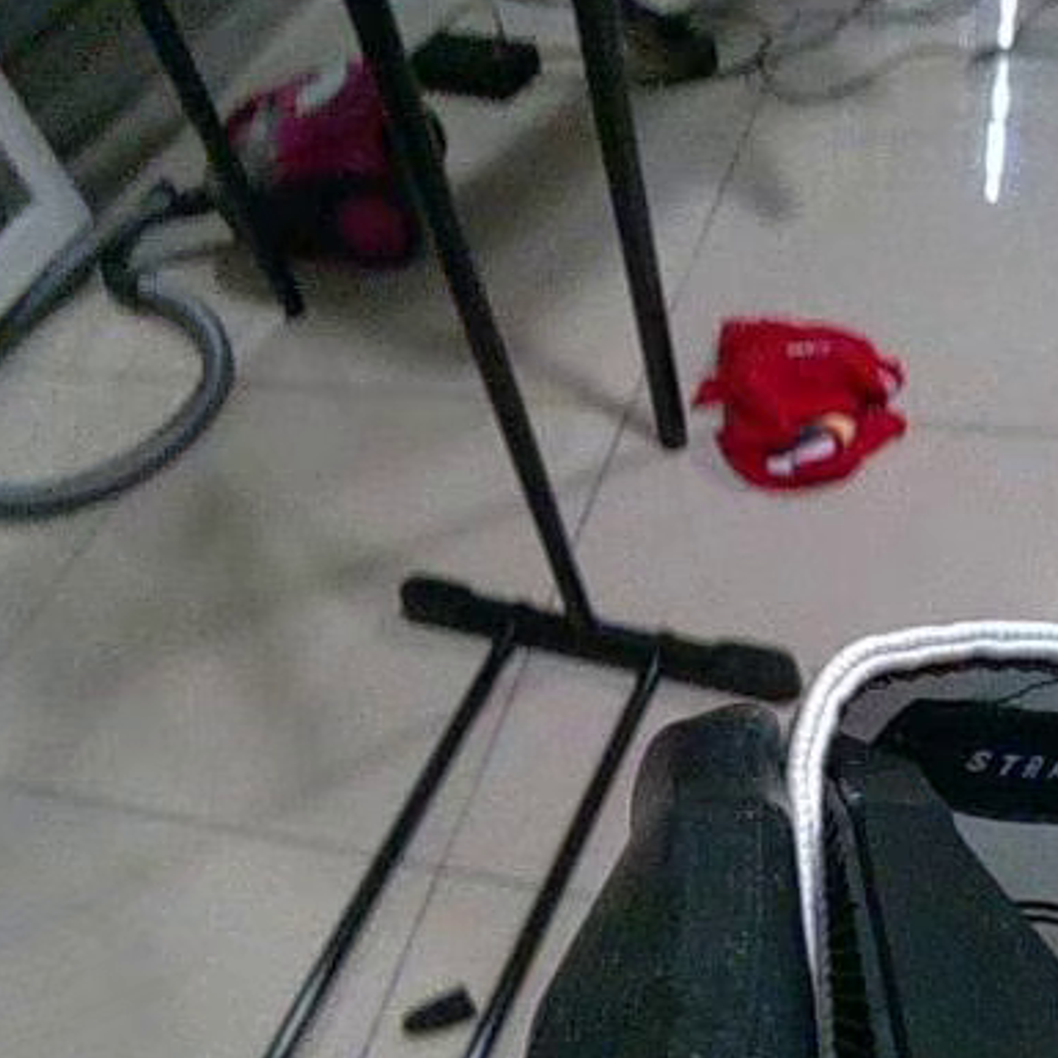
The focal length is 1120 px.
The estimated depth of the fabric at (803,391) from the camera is 44.1 in.
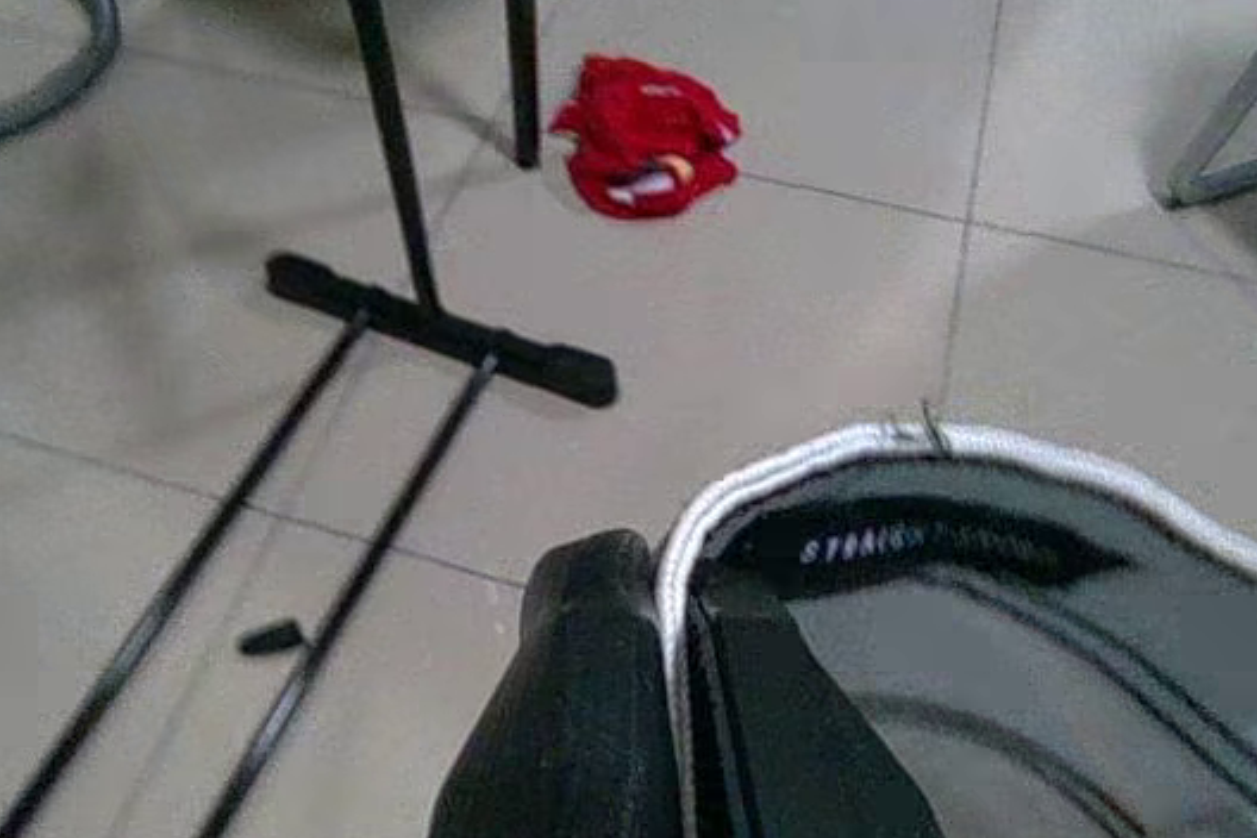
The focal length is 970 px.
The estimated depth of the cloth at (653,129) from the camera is 42.3 in.
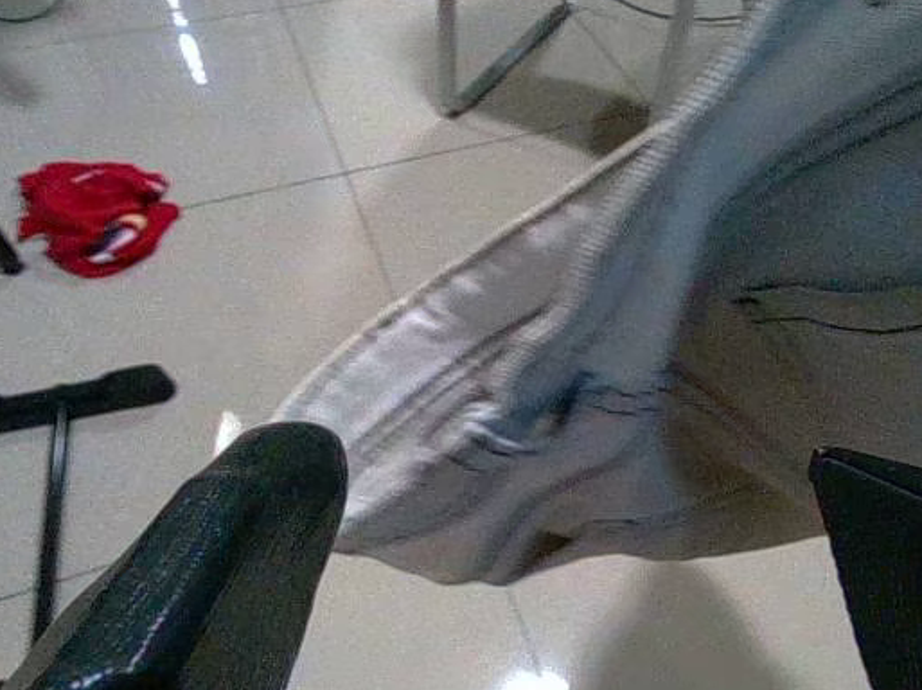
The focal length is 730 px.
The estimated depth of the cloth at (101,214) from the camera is 40.7 in.
